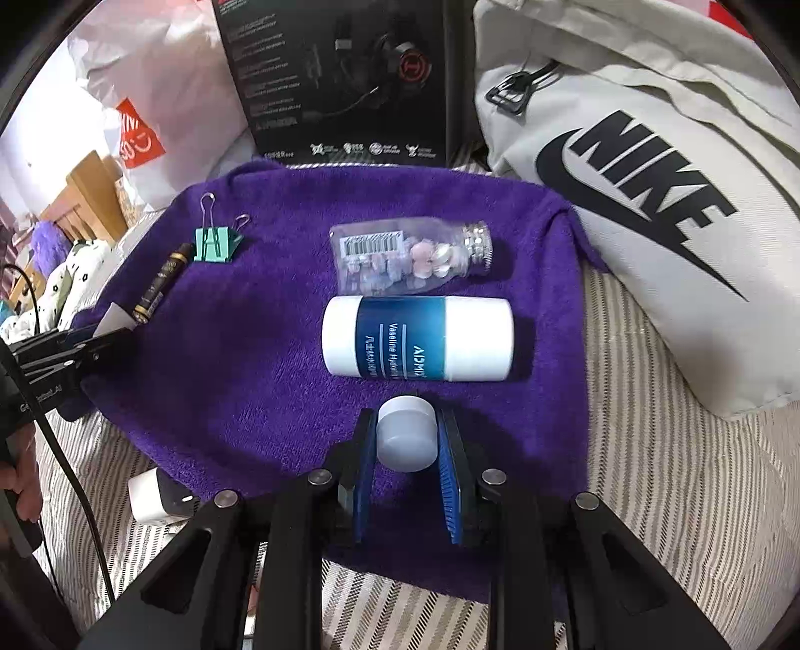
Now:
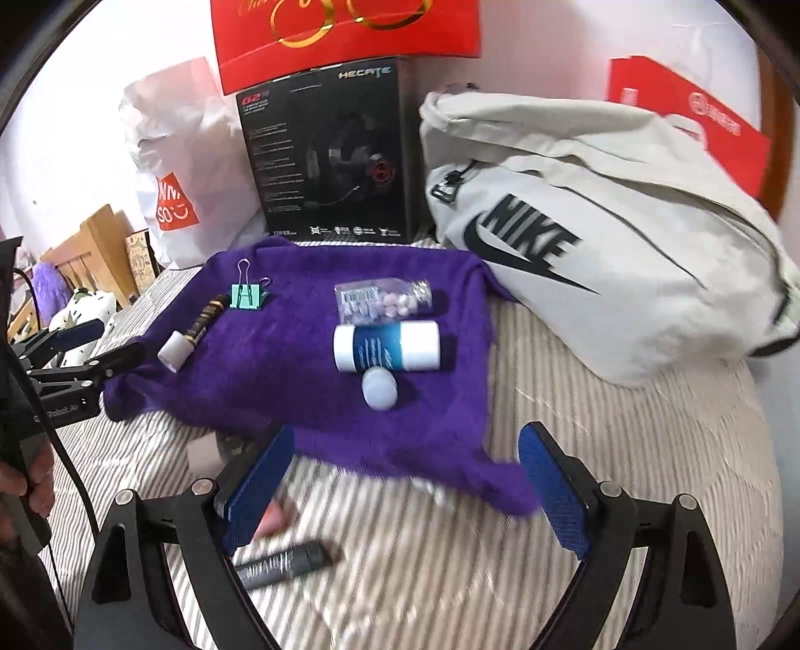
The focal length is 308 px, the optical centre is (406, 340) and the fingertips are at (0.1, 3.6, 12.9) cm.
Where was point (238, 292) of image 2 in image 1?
[203, 239]
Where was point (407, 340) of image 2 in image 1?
[455, 330]
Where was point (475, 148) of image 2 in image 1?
[559, 42]
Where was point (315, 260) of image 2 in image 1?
[310, 188]
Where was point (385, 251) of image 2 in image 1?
[413, 174]
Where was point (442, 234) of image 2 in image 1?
[499, 158]
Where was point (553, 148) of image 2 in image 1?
[676, 68]
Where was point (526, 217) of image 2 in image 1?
[649, 151]
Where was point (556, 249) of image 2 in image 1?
[700, 214]
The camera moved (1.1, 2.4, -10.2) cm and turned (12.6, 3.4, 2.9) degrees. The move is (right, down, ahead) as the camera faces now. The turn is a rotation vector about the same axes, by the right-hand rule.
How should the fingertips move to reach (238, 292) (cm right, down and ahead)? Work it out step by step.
Same point in image 1: (203, 239)
Lens distortion: too large to triangulate
Depth by eye ≈ 29.4 cm
Right of the camera ≈ -18.1 cm
Down from the camera ≈ -5.1 cm
Offset = (right, down, depth) − fingertips = (-18.1, -5.1, 29.4) − (0.1, 3.6, 12.9) = (-18.2, -8.7, 16.5) cm
Is that point where the fingertips would close? no
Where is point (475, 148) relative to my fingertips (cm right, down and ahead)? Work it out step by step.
Same point in image 1: (559, 42)
Lens distortion: too large to triangulate
Depth by eye ≈ 24.8 cm
Right of the camera ≈ 6.6 cm
Down from the camera ≈ -18.4 cm
Offset = (right, down, depth) − fingertips = (6.6, -18.4, 24.8) − (0.1, 3.6, 12.9) = (6.5, -22.0, 11.9) cm
Is that point where the fingertips would close? no
